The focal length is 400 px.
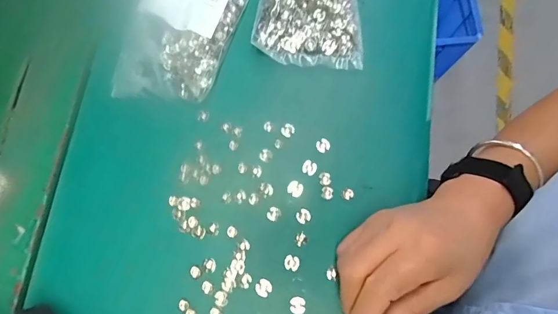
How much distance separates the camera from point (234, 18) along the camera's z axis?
0.36 meters

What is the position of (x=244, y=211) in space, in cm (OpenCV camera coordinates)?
(-2.8, 4.5, 32.3)

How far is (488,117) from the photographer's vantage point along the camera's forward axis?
4.516 feet

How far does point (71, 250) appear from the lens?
0.32 m

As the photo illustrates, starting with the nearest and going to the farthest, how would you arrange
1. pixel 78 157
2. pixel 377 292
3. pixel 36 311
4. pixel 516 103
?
pixel 377 292 → pixel 36 311 → pixel 78 157 → pixel 516 103

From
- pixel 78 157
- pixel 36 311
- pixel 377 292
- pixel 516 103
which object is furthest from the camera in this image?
pixel 516 103

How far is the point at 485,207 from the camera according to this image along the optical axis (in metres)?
0.29

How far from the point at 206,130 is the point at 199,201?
2.40 inches

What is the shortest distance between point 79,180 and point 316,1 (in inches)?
10.22

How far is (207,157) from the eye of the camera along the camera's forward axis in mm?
335

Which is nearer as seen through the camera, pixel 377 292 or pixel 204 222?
pixel 377 292

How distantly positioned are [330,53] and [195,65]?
12.0cm

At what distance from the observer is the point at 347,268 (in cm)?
26.0

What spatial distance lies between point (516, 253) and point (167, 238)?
0.28 metres

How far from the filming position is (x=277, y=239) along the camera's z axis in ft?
1.04

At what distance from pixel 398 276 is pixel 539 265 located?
0.10 metres

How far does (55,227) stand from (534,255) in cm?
35.8

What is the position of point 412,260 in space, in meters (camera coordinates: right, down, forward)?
(0.081, 0.063, 0.240)

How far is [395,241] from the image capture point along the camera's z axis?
252mm

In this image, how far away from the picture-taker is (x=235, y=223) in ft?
1.05

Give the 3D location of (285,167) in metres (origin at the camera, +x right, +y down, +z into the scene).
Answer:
(0.005, 0.009, 0.331)

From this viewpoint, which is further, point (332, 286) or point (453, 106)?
point (453, 106)
